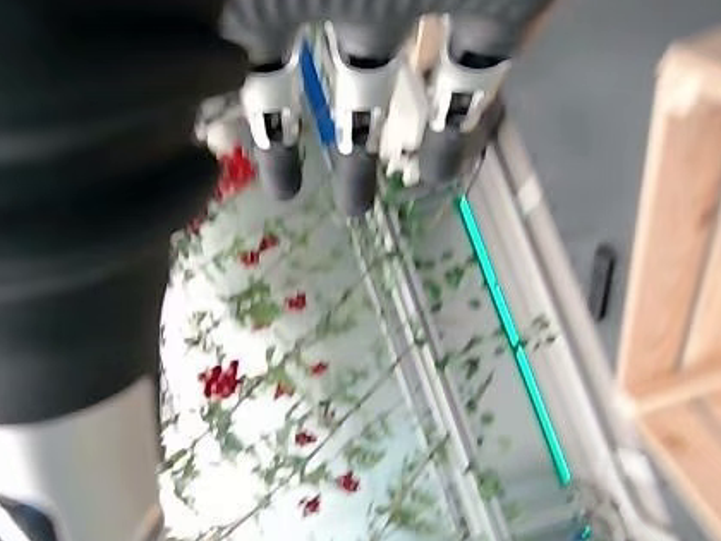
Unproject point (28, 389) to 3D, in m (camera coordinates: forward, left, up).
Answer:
(0.075, 0.050, -0.018)

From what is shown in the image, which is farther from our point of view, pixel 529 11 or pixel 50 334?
pixel 529 11

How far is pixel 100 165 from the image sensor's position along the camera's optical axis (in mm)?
64

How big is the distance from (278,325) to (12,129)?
1.158m

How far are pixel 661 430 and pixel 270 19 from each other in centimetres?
57.7

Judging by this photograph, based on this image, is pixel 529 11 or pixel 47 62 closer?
pixel 47 62

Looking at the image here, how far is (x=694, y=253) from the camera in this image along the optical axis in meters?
0.491

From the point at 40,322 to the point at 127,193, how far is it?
2.3cm

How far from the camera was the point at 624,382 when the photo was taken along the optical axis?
1.880ft

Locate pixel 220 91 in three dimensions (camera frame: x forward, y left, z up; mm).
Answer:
(77, 20, 25)

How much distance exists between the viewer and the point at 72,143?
0.059m

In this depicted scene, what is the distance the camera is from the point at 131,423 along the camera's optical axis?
0.090 m

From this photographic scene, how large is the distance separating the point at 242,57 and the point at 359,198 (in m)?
0.148

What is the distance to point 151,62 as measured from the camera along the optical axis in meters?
0.063

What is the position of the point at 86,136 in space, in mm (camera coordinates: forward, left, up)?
(60, 31, 15)

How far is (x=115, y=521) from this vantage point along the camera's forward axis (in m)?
0.097

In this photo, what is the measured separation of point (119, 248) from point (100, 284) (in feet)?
0.033

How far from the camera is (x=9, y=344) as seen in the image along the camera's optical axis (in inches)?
2.73

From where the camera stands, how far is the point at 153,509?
4.17 inches

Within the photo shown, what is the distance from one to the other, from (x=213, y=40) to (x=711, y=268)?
52.0 centimetres
